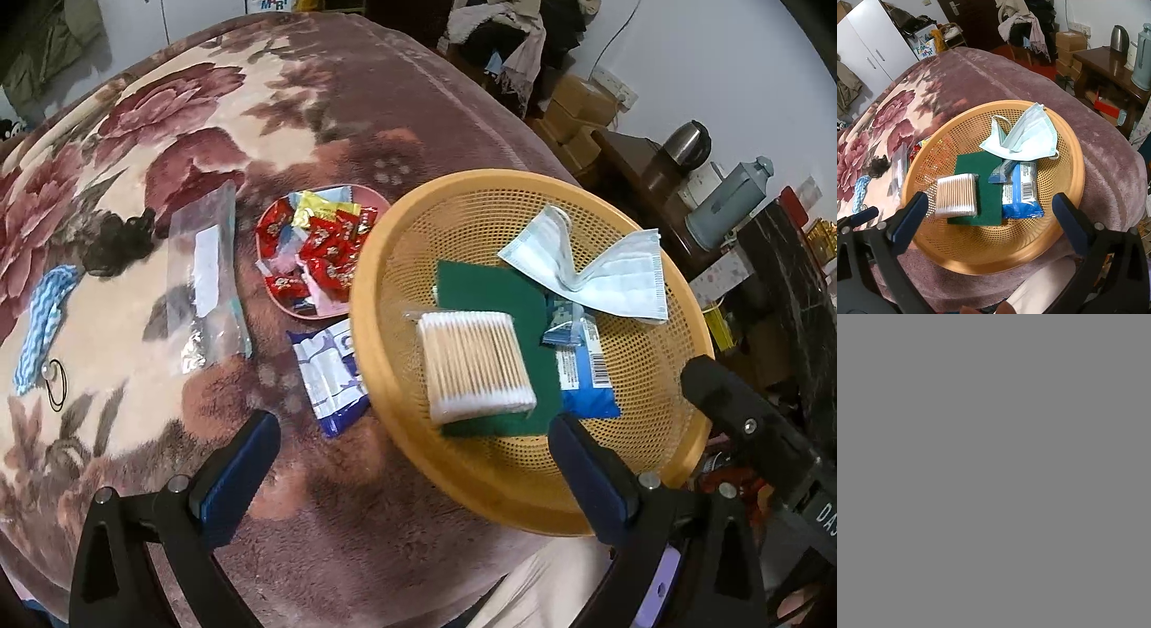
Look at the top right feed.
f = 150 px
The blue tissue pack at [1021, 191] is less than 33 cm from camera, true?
Yes

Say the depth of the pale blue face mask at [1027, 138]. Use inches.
Around 9.5 in

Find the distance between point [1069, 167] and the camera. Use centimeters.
Around 16.6 cm

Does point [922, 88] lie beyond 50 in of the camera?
No

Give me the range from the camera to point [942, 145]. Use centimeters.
Around 29.0 cm

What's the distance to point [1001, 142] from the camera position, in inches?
Around 9.7 in

